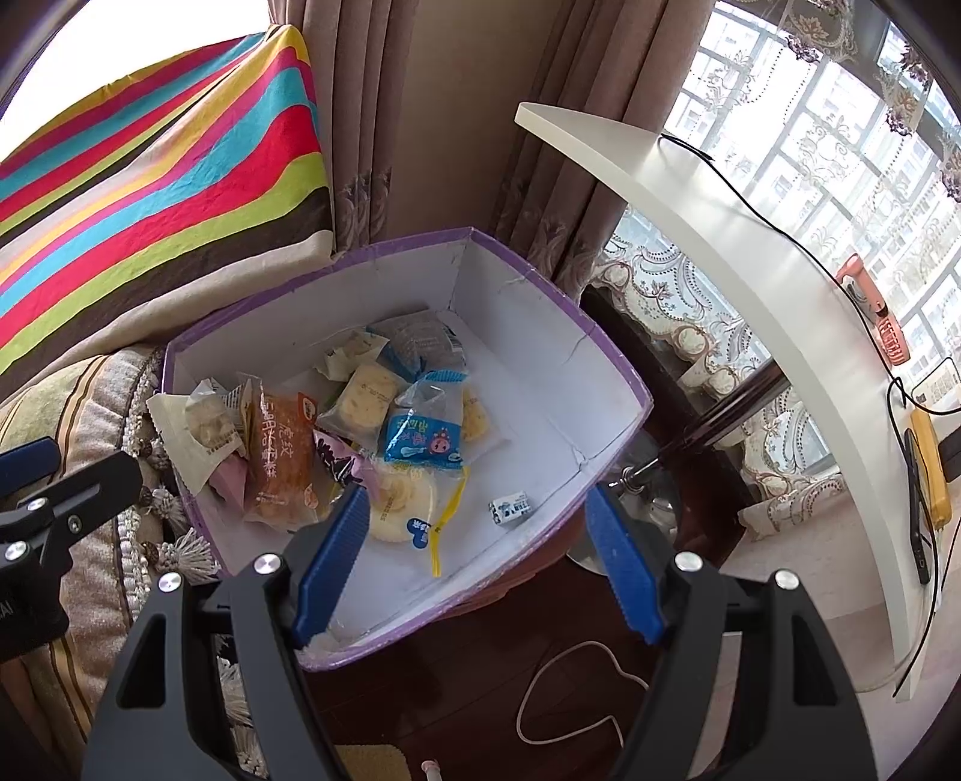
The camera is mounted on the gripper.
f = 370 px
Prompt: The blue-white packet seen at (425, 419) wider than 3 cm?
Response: Yes

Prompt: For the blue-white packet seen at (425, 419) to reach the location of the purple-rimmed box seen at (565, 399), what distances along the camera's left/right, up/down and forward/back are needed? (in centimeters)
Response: Right: 12.7 cm / up: 1.5 cm / forward: 5.9 cm

